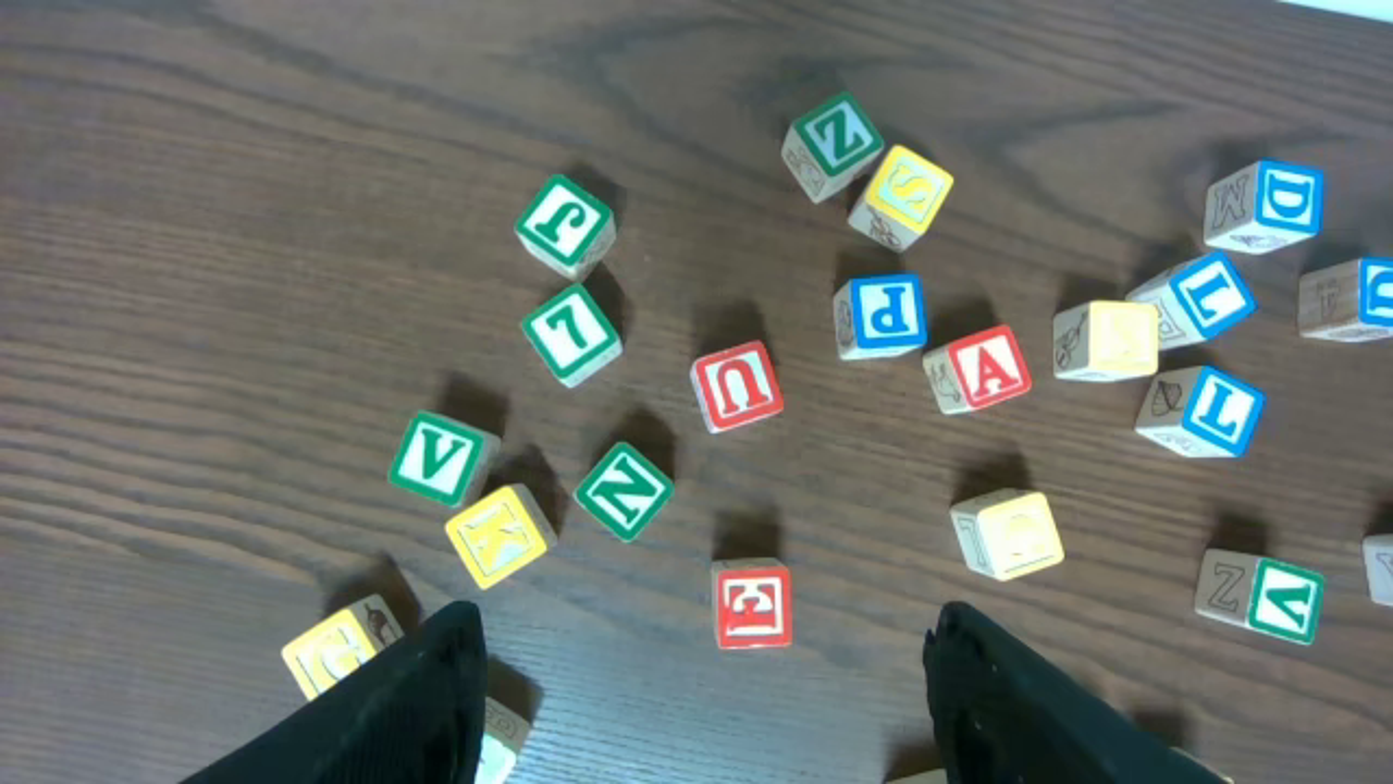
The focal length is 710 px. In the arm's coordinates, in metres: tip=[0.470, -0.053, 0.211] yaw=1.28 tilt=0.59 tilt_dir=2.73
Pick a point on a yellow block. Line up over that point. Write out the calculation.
Yellow block: pixel (501, 534)
Spot straight below the gripper: (658, 533)
Offset right in the picture ≈ -0.062 m
Offset up in the picture ≈ 0.001 m
Picture right, in the arm's axes = (cos(yaw), sin(yaw)) = (cos(1.28), sin(1.28)) = (0.287, 0.958)
Picture up, in the arm's axes = (-sin(yaw), cos(yaw)) = (-0.958, 0.287)
Move = offset right × picture right + offset up × picture up = -0.062 × (0.287, 0.958) + 0.001 × (-0.958, 0.287) = (-0.019, -0.059) m
Target = tip + move = (0.470, -0.053) + (-0.019, -0.059) = (0.451, -0.112) m
Distance to move = √((-0.019)² + (-0.059)²) = 0.062 m
Lined up before moving (within 0.02 m)? 0.062 ≥ 0.02, so no
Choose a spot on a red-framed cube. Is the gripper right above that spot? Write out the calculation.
Red-framed cube: pixel (732, 373)
Spot straight below the gripper: (658, 533)
Offset right in the picture ≈ 0.027 m
Offset up in the picture ≈ 0.066 m
Picture right, in the arm's axes = (cos(yaw), sin(yaw)) = (cos(1.28), sin(1.28)) = (0.287, 0.958)
Picture up, in the arm's axes = (-sin(yaw), cos(yaw)) = (-0.958, 0.287)
Move = offset right × picture right + offset up × picture up = 0.027 × (0.287, 0.958) + 0.066 × (-0.958, 0.287) = (-0.055, 0.045) m
Target = tip + move = (0.470, -0.053) + (-0.055, 0.045) = (0.415, -0.008) m
Distance to move = √((-0.055)² + 0.045²) = 0.071 m
Lined up (within 0.02 m)? 0.071 ≥ 0.02, so no
